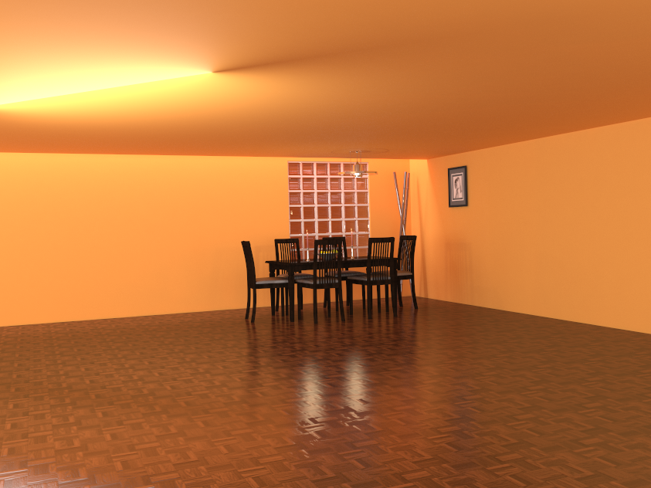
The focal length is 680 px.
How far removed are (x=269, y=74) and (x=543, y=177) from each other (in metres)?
3.82

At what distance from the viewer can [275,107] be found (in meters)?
4.49

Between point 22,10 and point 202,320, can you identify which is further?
point 202,320

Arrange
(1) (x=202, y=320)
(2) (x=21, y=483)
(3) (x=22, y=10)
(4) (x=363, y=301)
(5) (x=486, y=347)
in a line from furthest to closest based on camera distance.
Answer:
(4) (x=363, y=301), (1) (x=202, y=320), (5) (x=486, y=347), (2) (x=21, y=483), (3) (x=22, y=10)

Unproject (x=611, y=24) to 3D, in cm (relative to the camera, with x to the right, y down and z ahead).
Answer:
(116, -89, 276)

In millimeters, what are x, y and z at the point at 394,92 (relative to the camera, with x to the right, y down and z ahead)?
(411, -907, 4071)

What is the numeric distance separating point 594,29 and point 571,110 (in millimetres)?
2168

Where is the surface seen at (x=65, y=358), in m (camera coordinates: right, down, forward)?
(-1.92, 0.85, 5.08)

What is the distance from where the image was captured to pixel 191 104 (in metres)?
4.31

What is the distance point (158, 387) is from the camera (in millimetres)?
4071

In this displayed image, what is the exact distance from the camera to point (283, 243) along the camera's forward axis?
7.62 metres

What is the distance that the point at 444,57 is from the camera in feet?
10.6

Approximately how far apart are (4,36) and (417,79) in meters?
2.05

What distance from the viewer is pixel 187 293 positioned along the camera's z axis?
7.69 metres

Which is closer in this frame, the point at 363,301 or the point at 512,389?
the point at 512,389

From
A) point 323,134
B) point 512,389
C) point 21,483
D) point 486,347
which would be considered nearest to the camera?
point 21,483

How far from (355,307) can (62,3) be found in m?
5.73

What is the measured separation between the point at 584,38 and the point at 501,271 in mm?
4395

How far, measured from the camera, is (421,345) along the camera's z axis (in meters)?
5.21

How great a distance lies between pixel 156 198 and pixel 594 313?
4.63 metres

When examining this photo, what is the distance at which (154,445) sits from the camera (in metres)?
2.98

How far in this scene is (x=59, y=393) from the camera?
3.99 m
